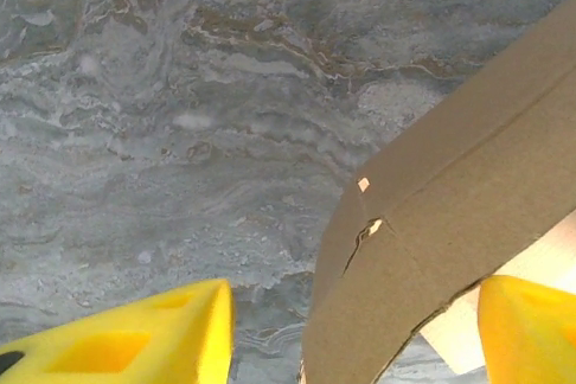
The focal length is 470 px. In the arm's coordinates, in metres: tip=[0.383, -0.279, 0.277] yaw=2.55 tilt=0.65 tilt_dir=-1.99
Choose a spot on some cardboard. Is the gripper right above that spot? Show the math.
Cardboard: pixel (565, 171)
Spot straight below the gripper: (362, 290)
Gap right in the picture ≈ 0.043 m
Gap up in the picture ≈ 0.027 m
Picture right, in the arm's axes = (cos(yaw), sin(yaw)) = (cos(2.55), sin(2.55)) = (-0.830, 0.558)
Picture up, in the arm's axes = (-sin(yaw), cos(yaw)) = (-0.558, -0.830)
Move = gap right × picture right + gap up × picture up = 0.043 × (-0.830, 0.558) + 0.027 × (-0.558, -0.830) = (-0.051, 0.002) m
New position = tip + move = (0.383, -0.279) + (-0.051, 0.002) = (0.332, -0.277) m
Length of the move = √((-0.051)² + 0.002²) = 0.051 m
Lined up (within 0.02 m)? 0.051 ≥ 0.02, so no
